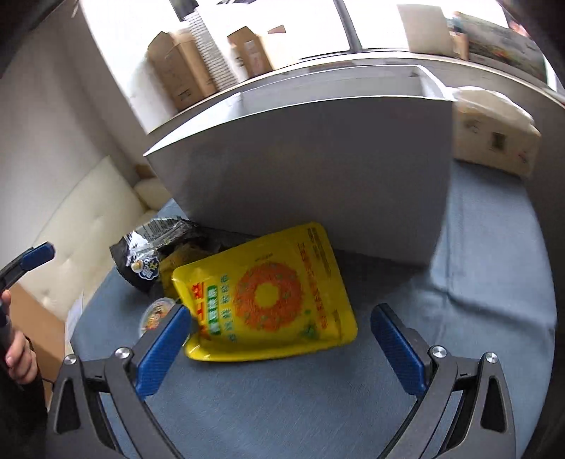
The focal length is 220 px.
1. Find the distance between the surface at [266, 57] and the camera.
1: 59.9 in 2: 21.6 in 3: 36.0 in
2: 21.6 in
2. Looking at this photo, what's the depth of the yellow pouch located at [268, 293]?
1: 5.5 in 2: 1.5 in 3: 2.9 in 4: 10.6 in
1: 5.5 in
3. How far does the camera sit from the surface at [216, 208]?
1: 83.6 in 2: 38.8 in 3: 18.0 in 4: 8.4 in
4: 8.4 in
4. Estimate depth: the surface at [193, 279].
1: 2.9 in 2: 13.8 in 3: 6.3 in
3: 6.3 in
